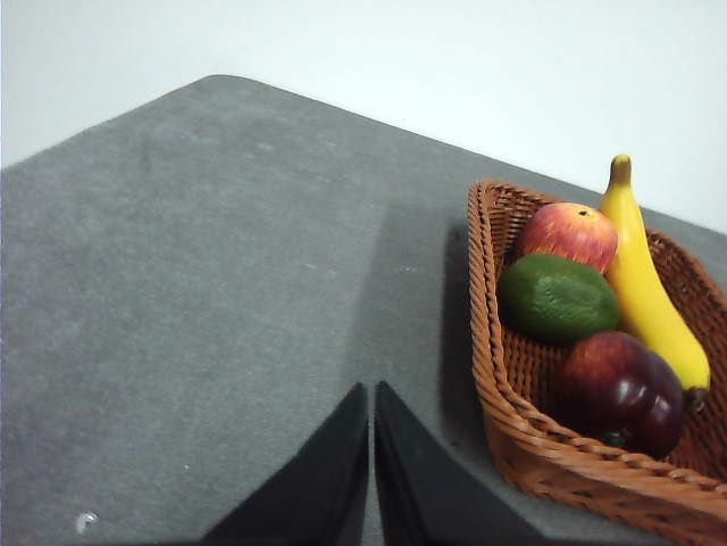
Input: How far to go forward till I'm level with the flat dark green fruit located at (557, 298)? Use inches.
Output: 7.7 inches
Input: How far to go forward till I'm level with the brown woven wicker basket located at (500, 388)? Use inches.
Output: 3.4 inches
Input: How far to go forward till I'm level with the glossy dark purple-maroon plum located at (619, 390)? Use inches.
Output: 4.5 inches
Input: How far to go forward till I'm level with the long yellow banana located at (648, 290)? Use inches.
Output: 9.3 inches
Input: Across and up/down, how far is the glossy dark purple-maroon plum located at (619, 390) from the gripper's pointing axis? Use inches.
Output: 4.7 inches to the right, then 2.8 inches down
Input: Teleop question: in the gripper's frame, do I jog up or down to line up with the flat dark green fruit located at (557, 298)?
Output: down
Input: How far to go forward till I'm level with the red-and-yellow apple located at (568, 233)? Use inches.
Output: 10.0 inches
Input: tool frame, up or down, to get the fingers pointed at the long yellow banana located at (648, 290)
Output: down
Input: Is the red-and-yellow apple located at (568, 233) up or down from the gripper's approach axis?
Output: down
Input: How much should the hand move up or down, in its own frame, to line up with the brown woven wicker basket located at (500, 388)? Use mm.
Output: 54 millimetres down
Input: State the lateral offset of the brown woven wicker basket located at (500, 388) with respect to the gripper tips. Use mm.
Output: 54 millimetres to the right
